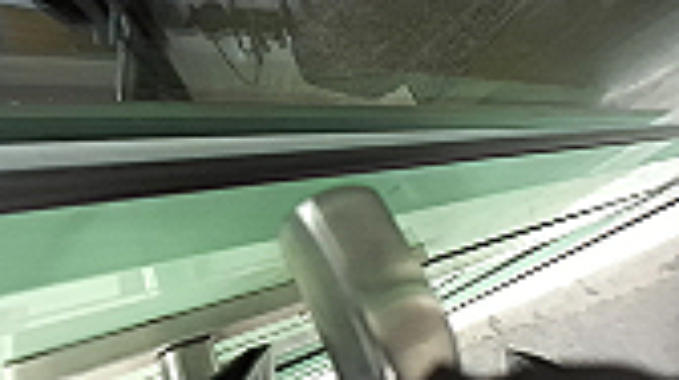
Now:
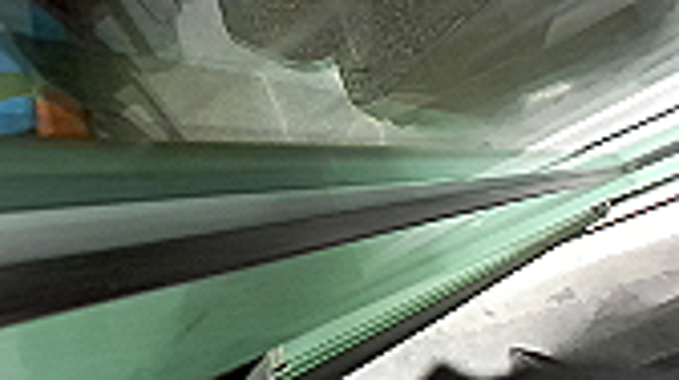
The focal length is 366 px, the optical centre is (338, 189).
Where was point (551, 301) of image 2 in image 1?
[662, 266]
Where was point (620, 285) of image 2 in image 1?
out of view
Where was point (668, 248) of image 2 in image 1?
out of view
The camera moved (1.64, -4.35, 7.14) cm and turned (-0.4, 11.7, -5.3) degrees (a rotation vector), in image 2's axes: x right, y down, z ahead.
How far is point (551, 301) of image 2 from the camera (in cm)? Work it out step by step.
In image 1: (662, 266)
Lens distortion: small
Corrected for the turn = (662, 266) rotated by (0.4, -11.7, 5.3) degrees = (541, 275)
Parallax in y = 275 - 301 = -26 px
Pixels from centre = 275 - 189 = 86 px
Depth = (focal length · move down - pixels from centre · move ahead) / parallax = (366 · (-4.35) - 86 · 7.14) / (-26) = (-1592.1 - 614.04) / (-26) = -2206.14 / (-26) = 84.9 cm
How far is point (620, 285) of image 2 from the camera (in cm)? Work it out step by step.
In image 1: out of view, so can't triangulate
Depth by eye ≈ 77.5 cm
